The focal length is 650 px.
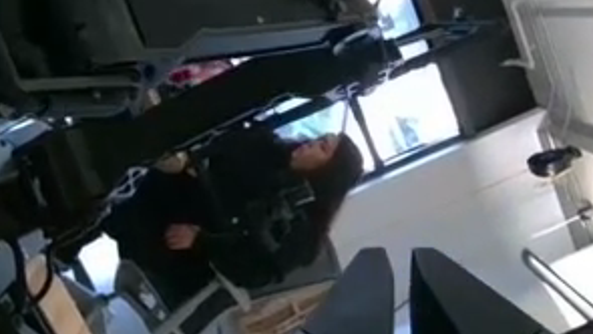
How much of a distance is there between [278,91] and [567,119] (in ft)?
16.008

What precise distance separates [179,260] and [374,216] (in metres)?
3.130

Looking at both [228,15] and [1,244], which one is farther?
[1,244]

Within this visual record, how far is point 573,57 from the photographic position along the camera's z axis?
447.2 centimetres

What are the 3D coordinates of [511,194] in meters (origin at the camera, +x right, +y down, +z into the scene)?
(1.718, 0.219, 5.086)

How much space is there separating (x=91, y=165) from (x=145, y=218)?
5.050 ft

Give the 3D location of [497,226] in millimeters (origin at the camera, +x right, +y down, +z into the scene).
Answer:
(1595, 472, 5057)

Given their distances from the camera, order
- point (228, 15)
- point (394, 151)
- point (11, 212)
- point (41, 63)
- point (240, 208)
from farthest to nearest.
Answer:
point (394, 151), point (240, 208), point (11, 212), point (228, 15), point (41, 63)

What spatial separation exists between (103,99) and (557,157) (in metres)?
5.094

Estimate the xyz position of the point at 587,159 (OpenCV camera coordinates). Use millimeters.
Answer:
(2198, -51, 4756)

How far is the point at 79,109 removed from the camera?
30.9cm

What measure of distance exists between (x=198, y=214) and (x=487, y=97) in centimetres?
377.0

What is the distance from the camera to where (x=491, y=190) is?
508.6 cm

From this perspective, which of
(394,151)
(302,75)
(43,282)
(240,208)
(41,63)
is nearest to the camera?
(41,63)

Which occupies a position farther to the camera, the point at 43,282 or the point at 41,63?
the point at 43,282

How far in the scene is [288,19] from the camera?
0.400m

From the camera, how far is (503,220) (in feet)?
16.611

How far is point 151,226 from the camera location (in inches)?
81.41

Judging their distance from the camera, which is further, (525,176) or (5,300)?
(525,176)

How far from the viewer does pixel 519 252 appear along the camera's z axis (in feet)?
16.511

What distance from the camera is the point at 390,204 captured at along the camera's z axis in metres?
5.063

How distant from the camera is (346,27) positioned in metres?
0.439

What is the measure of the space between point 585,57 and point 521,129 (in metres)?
0.948
